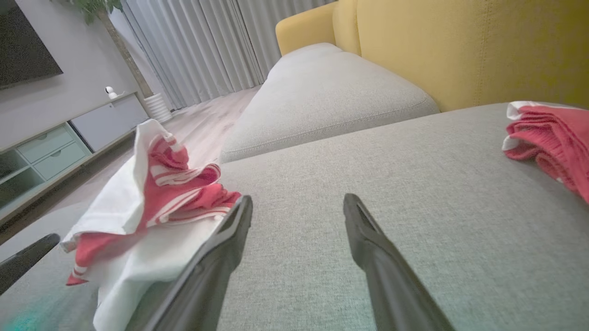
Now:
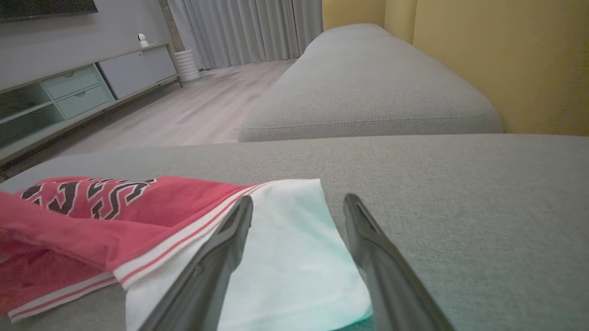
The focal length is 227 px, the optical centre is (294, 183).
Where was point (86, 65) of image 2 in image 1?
[58, 125]
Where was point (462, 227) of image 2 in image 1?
[390, 183]
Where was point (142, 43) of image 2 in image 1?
[111, 95]
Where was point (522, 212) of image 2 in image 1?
[433, 164]
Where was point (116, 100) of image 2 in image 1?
[93, 153]
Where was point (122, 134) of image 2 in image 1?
[104, 184]
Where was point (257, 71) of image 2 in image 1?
[227, 102]
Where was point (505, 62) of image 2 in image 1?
[430, 58]
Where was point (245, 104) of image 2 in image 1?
[220, 135]
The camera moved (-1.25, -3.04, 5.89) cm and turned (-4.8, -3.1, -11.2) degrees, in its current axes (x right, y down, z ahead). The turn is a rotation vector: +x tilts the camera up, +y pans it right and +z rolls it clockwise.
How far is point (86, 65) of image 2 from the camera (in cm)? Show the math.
Same point in image 1: (58, 125)
Lens distortion: too large to triangulate
Estimated depth ≈ 169.9 cm
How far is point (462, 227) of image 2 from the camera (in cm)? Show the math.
Same point in image 1: (390, 183)
Lens distortion: small
Corrected for the turn = (390, 183) rotated by (4.8, 3.1, 11.2) degrees = (405, 184)
Disparity in x = 405 - 462 = -57 px
Pixels from centre = 405 - 294 = 111 px
Depth = (focal length · move right - pixels from centre · move ahead) / disparity = (227 · (-1.25) - 111 · 5.89) / (-57) = (-283.75 - 653.79) / (-57) = -937.54 / (-57) = 16.4 cm
